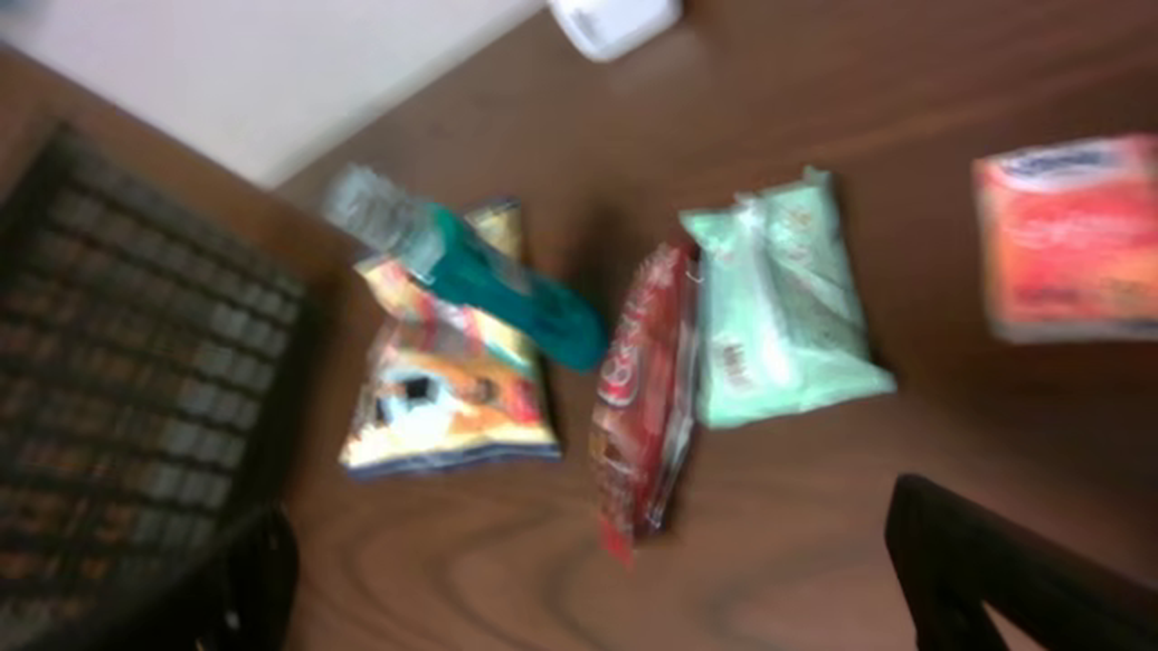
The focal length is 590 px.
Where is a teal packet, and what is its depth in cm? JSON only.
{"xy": [782, 322], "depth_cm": 25.5}
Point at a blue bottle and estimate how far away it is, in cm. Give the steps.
Position in the image: (400, 225)
Edges: (448, 301), (486, 243)
Size in the image = √((486 - 448)² + (301 - 243)²) = 69 px
Real size ≈ 3.5 cm
Depth = focal length · real size / size in the image = 590 · 3.5 / 69 = 29.9 cm
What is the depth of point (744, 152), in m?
0.357
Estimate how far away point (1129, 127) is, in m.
0.234
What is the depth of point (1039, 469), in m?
0.208
